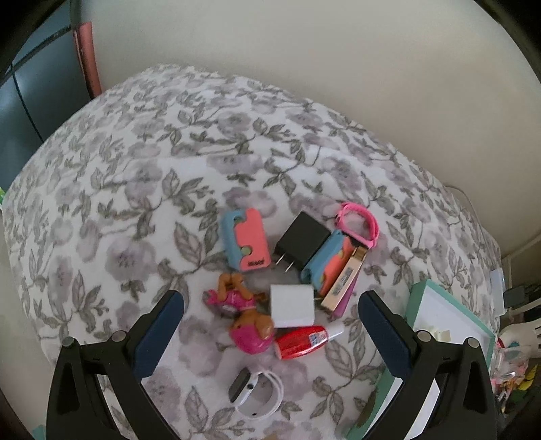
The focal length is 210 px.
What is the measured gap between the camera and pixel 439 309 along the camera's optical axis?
225 millimetres

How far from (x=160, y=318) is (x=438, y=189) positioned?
526 mm

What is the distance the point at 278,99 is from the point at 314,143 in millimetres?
160

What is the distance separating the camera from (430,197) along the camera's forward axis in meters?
0.329

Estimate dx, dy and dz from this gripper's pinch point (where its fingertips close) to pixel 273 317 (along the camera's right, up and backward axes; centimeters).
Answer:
(0.4, -4.4, -5.1)

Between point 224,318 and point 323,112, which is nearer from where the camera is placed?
point 224,318

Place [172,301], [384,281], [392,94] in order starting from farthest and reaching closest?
[392,94], [384,281], [172,301]

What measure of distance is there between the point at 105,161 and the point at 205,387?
0.373m

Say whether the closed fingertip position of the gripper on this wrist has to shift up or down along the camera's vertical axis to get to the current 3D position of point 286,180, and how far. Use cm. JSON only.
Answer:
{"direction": "up", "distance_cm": 10.7}

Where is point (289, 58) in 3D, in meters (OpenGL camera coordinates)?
(0.048, 0.414, -0.365)

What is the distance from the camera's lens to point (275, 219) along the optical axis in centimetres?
25.7

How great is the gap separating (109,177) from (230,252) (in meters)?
0.243

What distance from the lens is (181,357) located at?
0.172m

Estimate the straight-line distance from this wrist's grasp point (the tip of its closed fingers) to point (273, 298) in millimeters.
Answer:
65

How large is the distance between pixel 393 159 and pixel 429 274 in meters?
0.242

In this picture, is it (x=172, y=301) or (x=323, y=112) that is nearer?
(x=172, y=301)

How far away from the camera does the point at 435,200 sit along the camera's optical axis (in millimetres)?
328

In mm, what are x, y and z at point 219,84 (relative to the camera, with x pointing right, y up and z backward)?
(-123, 362, -404)

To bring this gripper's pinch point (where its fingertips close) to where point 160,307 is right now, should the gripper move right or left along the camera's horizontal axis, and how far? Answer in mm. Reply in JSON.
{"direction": "left", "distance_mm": 51}

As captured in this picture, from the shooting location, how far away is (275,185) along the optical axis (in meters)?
0.278

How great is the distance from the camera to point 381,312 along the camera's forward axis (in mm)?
81

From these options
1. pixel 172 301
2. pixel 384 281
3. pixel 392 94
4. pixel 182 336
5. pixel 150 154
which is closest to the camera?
pixel 172 301

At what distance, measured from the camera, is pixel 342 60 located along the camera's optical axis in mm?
318

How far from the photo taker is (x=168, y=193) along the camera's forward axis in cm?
25.1

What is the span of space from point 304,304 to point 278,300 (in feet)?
0.087

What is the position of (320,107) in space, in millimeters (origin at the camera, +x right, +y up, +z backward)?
(113, 280, -396)

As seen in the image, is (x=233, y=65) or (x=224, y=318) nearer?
(x=224, y=318)
